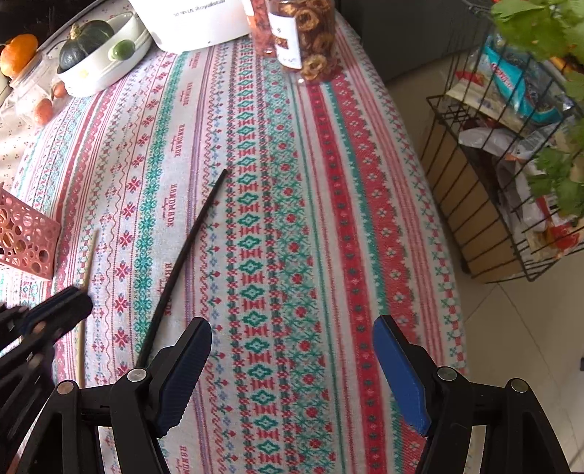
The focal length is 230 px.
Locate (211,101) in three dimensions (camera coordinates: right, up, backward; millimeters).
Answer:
(-86, 151, -244)

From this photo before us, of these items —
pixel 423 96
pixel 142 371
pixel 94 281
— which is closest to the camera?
pixel 142 371

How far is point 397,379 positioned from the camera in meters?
0.08

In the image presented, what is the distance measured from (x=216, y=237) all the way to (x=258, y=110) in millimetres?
130

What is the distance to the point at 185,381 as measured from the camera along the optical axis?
8.0 centimetres

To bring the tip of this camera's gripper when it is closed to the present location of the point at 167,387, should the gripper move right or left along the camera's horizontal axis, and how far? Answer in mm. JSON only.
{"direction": "left", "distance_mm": 40}

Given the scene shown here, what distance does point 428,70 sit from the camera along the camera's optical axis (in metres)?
0.61

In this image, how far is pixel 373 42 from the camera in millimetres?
429

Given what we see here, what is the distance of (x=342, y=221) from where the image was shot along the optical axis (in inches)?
7.31

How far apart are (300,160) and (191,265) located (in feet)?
0.39

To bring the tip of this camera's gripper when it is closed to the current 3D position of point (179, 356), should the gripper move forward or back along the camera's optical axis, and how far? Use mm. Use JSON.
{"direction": "back", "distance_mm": 47}

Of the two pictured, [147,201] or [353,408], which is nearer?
[353,408]

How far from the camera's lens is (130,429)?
4.7cm

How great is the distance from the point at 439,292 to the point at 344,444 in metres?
0.12

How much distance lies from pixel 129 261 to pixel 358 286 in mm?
185

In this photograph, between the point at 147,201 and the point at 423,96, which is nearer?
the point at 147,201

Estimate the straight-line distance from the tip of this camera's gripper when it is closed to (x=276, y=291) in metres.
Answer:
0.05

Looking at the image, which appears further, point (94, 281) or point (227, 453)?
point (94, 281)

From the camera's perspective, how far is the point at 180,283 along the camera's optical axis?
0.19 metres

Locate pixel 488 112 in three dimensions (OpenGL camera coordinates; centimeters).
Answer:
(24.6, 16.8, -23.9)

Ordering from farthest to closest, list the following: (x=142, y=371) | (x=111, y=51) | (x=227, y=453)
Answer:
(x=111, y=51), (x=227, y=453), (x=142, y=371)

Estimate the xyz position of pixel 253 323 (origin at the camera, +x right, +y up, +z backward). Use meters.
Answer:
(-0.026, -0.053, -0.173)

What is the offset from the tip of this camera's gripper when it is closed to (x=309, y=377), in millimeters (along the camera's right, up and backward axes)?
(10, -48, -26)

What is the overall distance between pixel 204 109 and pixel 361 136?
0.16 m

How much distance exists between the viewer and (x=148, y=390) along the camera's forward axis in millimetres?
67

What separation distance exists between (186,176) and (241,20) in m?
0.21

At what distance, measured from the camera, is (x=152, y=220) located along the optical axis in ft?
0.68
